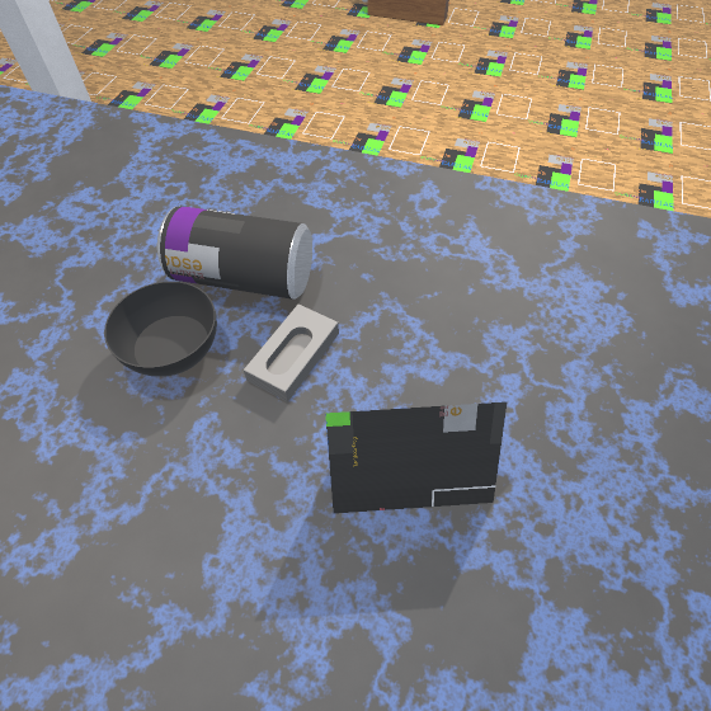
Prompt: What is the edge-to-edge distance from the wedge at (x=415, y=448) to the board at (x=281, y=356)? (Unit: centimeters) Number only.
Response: 6.5

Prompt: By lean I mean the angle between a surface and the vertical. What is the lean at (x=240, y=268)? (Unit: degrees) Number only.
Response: 24

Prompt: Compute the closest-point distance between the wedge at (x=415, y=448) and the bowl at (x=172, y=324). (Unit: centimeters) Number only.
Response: 13.1

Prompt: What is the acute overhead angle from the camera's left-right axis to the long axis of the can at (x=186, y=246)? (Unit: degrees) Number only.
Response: 12

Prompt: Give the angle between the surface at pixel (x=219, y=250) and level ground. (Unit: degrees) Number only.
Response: 44

